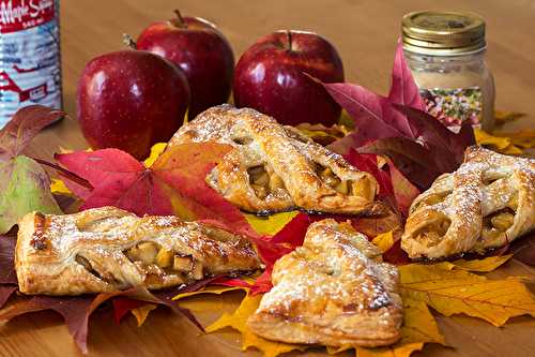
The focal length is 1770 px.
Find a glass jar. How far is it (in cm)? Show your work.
Position in the image: (451, 67)
Opposite edges: (427, 12), (477, 127)
Size in the image = √((477 − 427)² + (127 − 12)²) = 125 px
Real size ≈ 8.8 cm
Distance from the camera = focal length × real size ÷ size in the image = 1770 × 8.8 ÷ 125 = 124.6 cm
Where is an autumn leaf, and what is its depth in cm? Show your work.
Position in the image: (155, 183)
Opposite edges: (59, 162), (243, 216)
Size in the image = √((243 − 59)² + (216 − 162)²) = 192 px
Real size ≈ 12.0 cm
Distance from the camera = focal length × real size ÷ size in the image = 1770 × 12.0 ÷ 192 = 110.6 cm
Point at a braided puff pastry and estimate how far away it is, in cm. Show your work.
Position in the image: (122, 252)
Opposite edges: (15, 254), (255, 252)
Size in the image = √((255 − 15)² + (254 − 252)²) = 240 px
Real size ≈ 14.0 cm
Distance from the camera = focal length × real size ÷ size in the image = 1770 × 14.0 ÷ 240 = 103.2 cm
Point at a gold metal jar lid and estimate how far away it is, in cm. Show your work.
Position in the image: (443, 32)
Opposite edges: (401, 31), (484, 33)
Size in the image = √((484 − 401)² + (33 − 31)²) = 83 px
Real size ≈ 5.8 cm
Distance from the camera = focal length × real size ÷ size in the image = 1770 × 5.8 ÷ 83 = 123.7 cm
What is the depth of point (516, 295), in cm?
103.0
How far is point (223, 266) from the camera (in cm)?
104.7
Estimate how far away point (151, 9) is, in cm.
157.3
